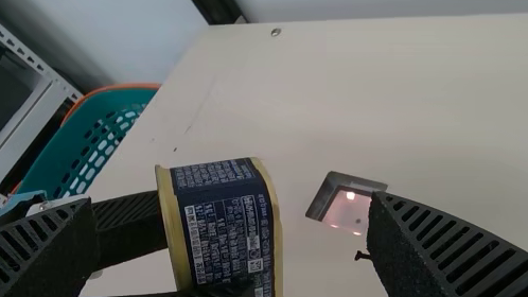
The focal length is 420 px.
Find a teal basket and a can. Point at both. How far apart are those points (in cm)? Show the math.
Teal basket: at (90, 136), depth: about 88.0 cm
Can: at (220, 208), depth: about 17.2 cm
Gap across the image: about 37.6 cm
Depth gap = 88.0 - 17.2 = 70.8 cm
Total distance = sqrt(gap across the image^2 + depth gap^2) = sqrt(37.6^2 + 70.8^2) = 80.2 cm
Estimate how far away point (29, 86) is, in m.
1.267
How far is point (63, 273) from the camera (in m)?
0.101
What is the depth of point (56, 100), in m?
1.237
